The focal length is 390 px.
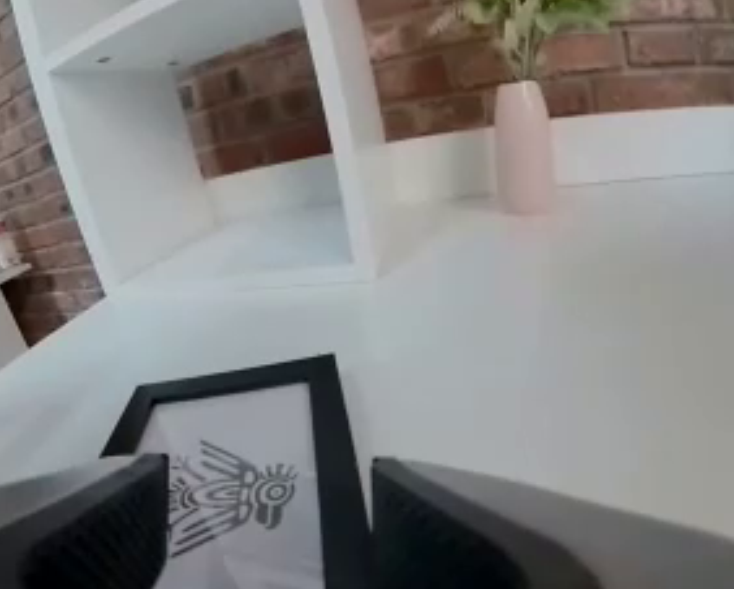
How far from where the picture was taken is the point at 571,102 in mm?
490

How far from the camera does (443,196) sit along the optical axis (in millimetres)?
489

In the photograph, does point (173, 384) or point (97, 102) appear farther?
point (97, 102)

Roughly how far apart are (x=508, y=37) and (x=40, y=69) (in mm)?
431

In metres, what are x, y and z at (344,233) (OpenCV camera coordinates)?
(-0.021, -0.061, 0.394)

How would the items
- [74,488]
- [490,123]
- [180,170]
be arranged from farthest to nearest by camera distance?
[490,123]
[180,170]
[74,488]

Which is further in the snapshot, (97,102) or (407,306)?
(97,102)

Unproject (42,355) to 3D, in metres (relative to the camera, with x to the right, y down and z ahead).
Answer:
(-0.267, 0.058, 0.256)

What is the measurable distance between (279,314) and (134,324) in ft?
0.435

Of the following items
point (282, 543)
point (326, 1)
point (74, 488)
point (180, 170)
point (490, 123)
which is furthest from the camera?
point (490, 123)

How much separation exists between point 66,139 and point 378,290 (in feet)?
1.054

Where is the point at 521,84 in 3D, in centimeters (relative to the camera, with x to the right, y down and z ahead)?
(14.8, -18.4, 33.2)

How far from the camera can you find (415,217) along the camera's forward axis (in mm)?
431

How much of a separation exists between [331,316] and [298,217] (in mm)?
249

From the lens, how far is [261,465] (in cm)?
15.0

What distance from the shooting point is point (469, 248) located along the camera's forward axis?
0.334 metres

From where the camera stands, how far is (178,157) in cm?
45.9

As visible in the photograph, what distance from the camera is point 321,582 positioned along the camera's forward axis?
0.105m

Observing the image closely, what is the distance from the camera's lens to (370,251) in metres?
0.291

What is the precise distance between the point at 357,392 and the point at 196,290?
0.689 ft

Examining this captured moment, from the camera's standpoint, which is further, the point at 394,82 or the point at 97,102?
the point at 394,82

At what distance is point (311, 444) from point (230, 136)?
0.542m

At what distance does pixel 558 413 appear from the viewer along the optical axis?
0.167 meters
